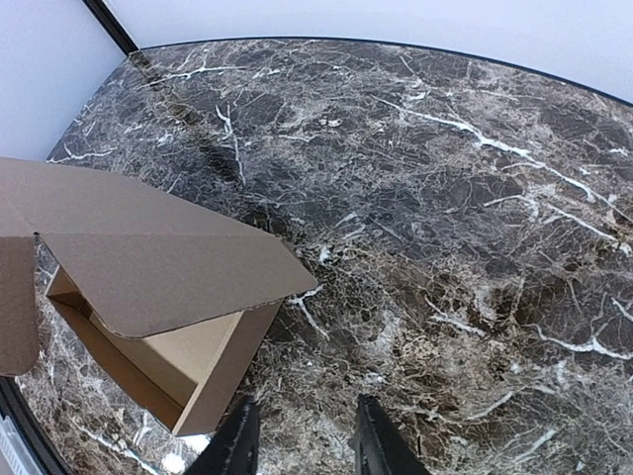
The surface at (174,236) is at a depth of 17.6 cm.
Relative to the camera, the surface at (316,189) sits at a depth of 34.8 cm.
Measured from the camera, the farther of the surface at (135,82) and the surface at (220,333) is the surface at (135,82).
